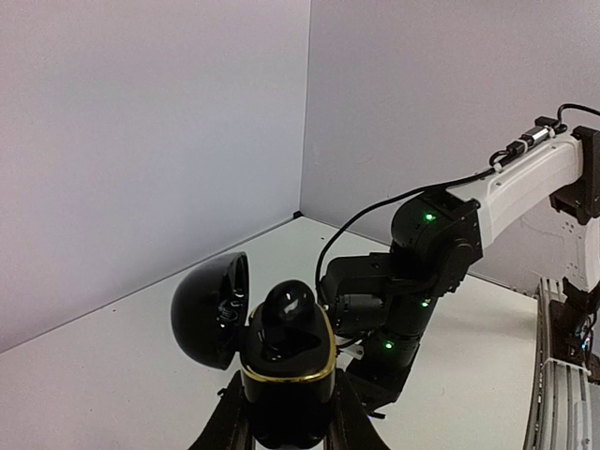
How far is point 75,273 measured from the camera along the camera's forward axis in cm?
48.4

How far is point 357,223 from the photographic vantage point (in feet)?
2.963

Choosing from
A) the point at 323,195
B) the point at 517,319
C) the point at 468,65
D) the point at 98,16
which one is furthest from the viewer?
the point at 323,195

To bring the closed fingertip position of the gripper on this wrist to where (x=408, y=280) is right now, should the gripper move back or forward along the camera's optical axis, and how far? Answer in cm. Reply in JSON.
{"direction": "forward", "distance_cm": 16.7}

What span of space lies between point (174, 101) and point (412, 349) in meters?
0.562

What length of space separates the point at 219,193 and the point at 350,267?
20.17 inches

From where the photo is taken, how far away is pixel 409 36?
2.122 feet

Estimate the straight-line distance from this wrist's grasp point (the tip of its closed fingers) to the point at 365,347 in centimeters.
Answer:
24.5

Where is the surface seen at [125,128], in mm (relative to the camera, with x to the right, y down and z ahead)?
(-291, -158, 492)

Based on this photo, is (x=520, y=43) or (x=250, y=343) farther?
(x=520, y=43)

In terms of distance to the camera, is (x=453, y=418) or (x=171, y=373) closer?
(x=453, y=418)

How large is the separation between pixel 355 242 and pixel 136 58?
0.666 metres

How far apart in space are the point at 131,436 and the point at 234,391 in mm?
368

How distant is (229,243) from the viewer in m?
0.798

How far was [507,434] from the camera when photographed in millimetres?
299

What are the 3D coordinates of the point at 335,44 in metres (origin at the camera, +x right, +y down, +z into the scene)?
(0.118, -0.471, 0.766)

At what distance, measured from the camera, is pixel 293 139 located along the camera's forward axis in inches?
35.00

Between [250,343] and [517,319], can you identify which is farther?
[517,319]

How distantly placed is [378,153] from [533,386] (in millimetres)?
647

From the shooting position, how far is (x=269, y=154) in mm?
822

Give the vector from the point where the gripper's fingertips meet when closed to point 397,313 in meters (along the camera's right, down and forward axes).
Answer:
(0.099, 0.034, 0.182)

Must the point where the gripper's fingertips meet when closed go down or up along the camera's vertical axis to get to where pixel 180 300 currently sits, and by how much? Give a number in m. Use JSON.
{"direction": "up", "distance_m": 0.029}

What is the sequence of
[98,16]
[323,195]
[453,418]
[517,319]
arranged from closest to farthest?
[453,418] < [98,16] < [517,319] < [323,195]

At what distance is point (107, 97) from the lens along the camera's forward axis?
445 millimetres

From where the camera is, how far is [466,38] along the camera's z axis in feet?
1.870

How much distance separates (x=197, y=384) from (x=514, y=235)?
2.446 ft

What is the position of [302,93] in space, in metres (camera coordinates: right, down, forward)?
(0.032, -0.356, 0.853)
